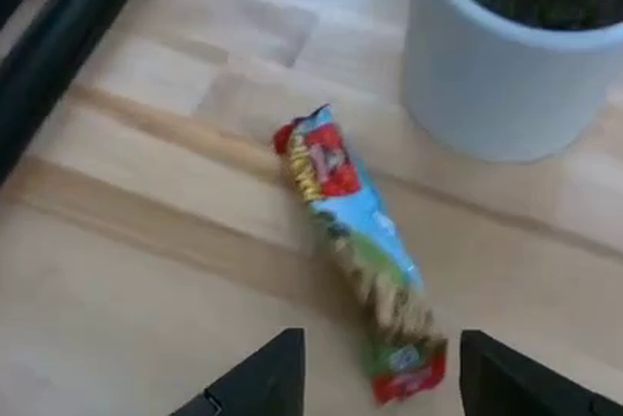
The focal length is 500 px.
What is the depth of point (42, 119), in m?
0.241
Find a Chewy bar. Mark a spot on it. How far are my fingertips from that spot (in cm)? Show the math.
Where the fingertips would meet: pixel (383, 350), depth ≈ 11.0 cm
Chewy bar: pixel (405, 358), depth ≈ 18.2 cm
Ahead = object depth - fingertip depth = 18.2 - 11.0 = 7.2 cm
Right of the fingertips ≈ 1.5 cm
Down from the fingertips ≈ 1.5 cm
Total distance = sqrt(ahead^2 + right^2 + down^2) = sqrt(7.2^2 + 1.5^2 + 1.5^2) = 7.5 cm
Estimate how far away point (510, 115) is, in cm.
19.7
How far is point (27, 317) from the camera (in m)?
0.213
